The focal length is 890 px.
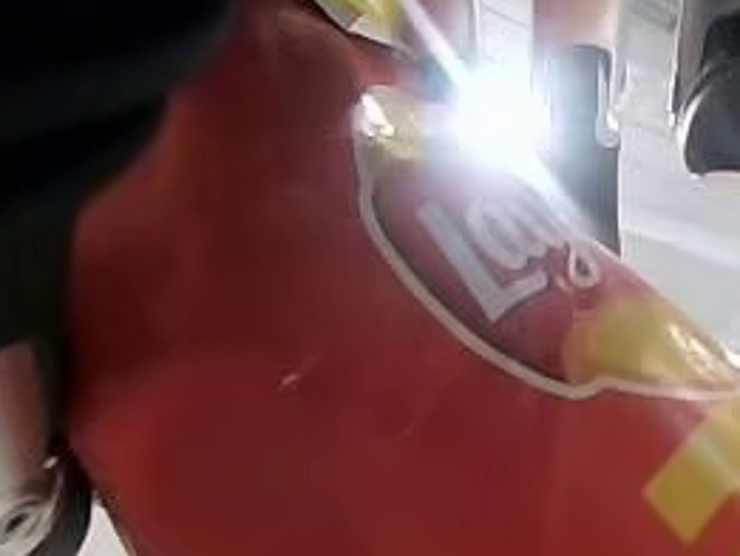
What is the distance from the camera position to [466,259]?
0.118 metres

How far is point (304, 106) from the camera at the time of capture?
128mm

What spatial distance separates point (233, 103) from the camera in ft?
0.419

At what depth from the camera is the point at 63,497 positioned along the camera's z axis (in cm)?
13.8

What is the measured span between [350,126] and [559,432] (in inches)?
2.13

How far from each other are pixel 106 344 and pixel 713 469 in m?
0.082

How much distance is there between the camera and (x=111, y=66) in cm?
8.0

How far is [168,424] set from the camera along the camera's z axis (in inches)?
4.60

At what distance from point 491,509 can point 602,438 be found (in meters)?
0.016

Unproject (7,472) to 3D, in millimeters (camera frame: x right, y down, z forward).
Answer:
(-48, 26, 123)

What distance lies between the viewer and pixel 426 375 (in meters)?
0.109

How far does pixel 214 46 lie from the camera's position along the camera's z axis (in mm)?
92

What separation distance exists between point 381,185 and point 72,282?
1.72 inches

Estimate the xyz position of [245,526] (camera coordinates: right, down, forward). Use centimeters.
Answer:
(-1.5, 3.0, 11.0)

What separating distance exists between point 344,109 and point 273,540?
0.061 meters

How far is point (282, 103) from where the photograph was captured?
12.8 centimetres

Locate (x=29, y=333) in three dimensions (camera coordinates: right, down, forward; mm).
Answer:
(-39, 6, 106)

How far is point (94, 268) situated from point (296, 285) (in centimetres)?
2.9
